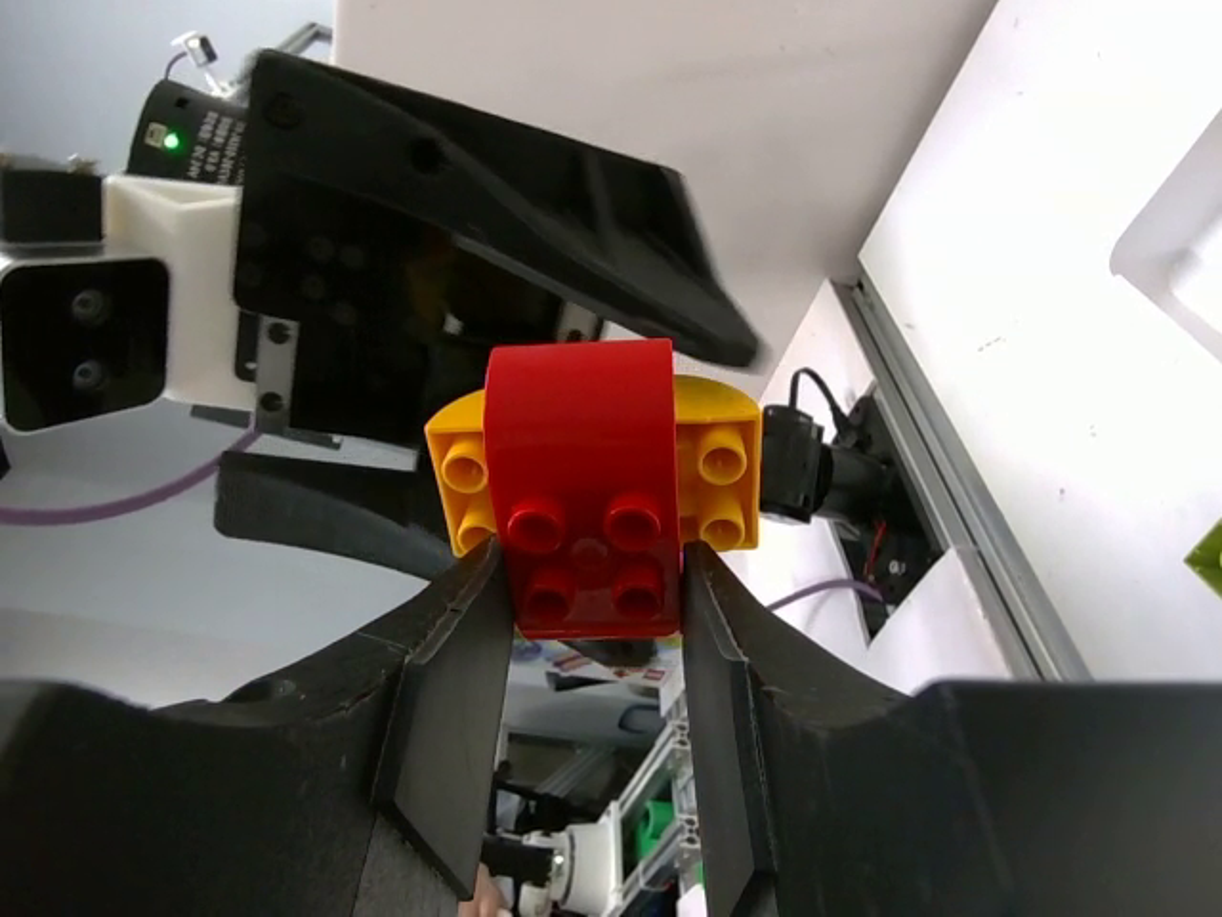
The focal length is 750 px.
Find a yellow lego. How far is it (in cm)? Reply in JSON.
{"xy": [718, 428], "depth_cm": 13.7}
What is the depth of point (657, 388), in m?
0.122
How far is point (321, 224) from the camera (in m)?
0.182
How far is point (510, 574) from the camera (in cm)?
13.4
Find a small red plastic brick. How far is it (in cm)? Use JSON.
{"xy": [579, 415], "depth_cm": 12.2}
